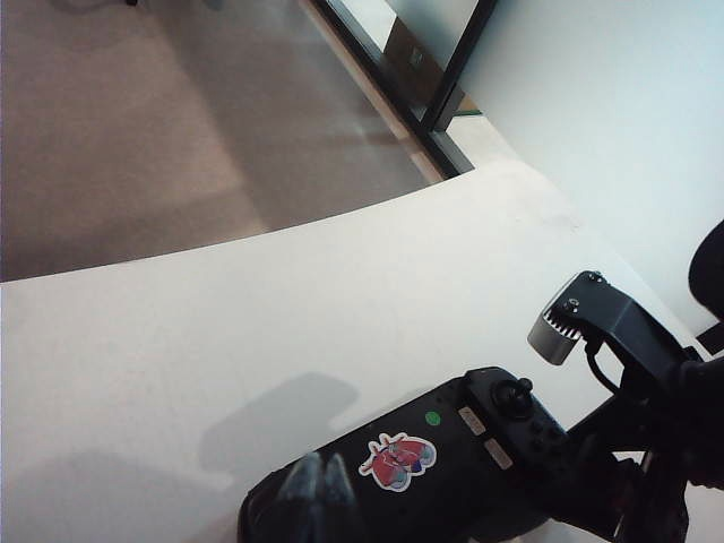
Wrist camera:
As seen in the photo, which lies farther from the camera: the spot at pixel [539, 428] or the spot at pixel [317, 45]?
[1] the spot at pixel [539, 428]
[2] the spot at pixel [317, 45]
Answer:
2
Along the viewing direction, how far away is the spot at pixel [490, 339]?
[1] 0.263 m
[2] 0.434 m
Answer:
2
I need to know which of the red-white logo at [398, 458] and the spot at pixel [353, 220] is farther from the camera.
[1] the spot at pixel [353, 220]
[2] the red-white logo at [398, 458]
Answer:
1
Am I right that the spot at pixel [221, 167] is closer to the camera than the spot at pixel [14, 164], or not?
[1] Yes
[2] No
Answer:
2
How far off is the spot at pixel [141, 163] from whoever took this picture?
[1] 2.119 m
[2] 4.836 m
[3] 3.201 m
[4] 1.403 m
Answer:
4
